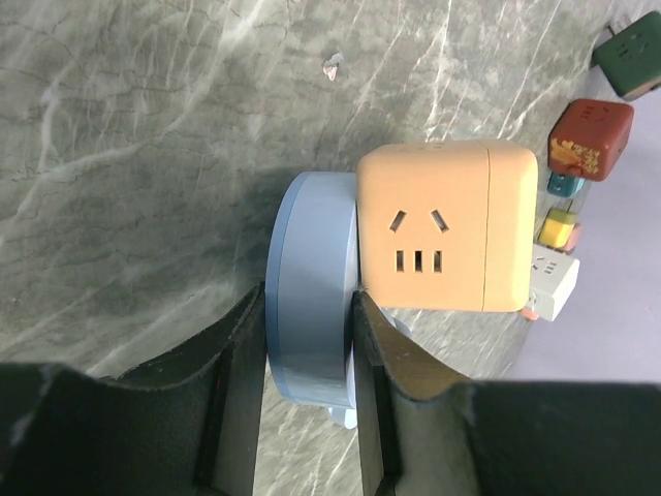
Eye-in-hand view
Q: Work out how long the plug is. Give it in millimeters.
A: 87 mm.
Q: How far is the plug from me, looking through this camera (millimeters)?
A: 132 mm.
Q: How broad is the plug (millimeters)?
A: 29 mm.
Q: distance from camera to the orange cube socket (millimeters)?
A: 135 mm.
